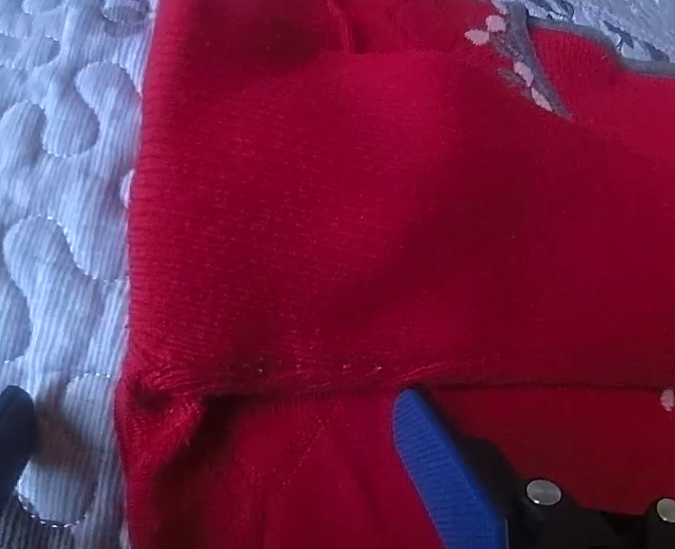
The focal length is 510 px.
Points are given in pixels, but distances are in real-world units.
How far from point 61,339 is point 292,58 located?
0.119m

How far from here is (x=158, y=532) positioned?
9.8 centimetres

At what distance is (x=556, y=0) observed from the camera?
0.280 metres

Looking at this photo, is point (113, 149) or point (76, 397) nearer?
point (76, 397)

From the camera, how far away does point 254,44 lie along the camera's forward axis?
6.24 inches

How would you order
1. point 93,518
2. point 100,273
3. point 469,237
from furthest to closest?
point 469,237, point 100,273, point 93,518

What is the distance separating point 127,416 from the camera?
4.21 inches

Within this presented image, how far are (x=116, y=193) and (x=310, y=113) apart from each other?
2.44 inches

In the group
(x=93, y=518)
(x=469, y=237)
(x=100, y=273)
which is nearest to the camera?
(x=93, y=518)

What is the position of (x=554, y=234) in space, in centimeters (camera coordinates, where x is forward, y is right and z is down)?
(16.2, 7.5, -1.3)

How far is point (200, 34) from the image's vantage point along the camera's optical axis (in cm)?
14.8

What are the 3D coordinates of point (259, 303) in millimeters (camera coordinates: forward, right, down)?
(117, -18, 7)

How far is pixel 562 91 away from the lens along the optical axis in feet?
0.733

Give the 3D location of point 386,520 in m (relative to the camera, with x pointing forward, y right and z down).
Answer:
(0.118, 0.015, 0.062)

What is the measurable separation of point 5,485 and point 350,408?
0.278 ft

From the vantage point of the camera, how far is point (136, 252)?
11.4 centimetres

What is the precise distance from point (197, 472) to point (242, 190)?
0.228ft

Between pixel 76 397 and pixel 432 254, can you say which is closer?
pixel 76 397

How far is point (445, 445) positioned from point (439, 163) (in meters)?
0.082

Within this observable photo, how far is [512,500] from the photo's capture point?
81mm

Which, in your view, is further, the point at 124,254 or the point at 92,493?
the point at 124,254

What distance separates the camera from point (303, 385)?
4.79 inches
